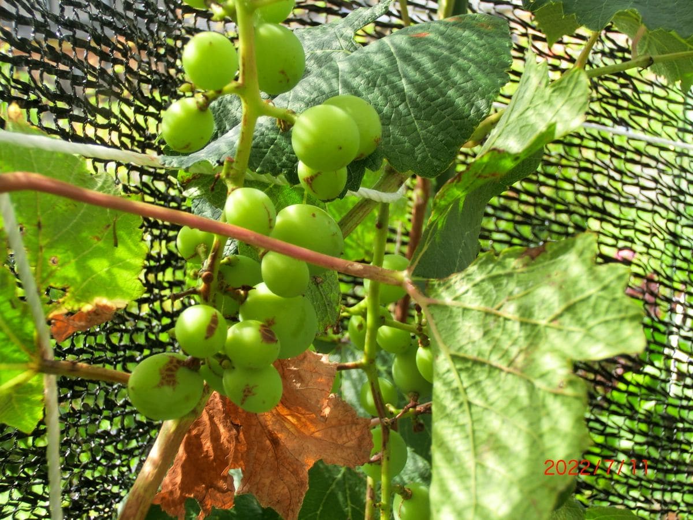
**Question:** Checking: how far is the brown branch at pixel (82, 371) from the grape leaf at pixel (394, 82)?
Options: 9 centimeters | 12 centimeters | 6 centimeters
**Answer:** 12 centimeters

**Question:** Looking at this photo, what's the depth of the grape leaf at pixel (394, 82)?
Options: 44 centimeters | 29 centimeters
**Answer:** 29 centimeters

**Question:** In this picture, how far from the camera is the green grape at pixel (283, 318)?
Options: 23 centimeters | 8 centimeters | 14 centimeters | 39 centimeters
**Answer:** 23 centimeters

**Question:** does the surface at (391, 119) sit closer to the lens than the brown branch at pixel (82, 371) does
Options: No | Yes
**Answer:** No

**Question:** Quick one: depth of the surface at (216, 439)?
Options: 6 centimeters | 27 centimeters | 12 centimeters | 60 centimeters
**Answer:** 27 centimeters

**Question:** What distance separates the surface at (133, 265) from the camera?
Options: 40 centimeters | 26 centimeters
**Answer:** 26 centimeters

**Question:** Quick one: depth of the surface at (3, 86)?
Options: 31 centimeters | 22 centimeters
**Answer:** 31 centimeters

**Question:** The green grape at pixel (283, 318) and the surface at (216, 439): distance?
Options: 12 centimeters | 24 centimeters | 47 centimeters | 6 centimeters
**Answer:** 6 centimeters

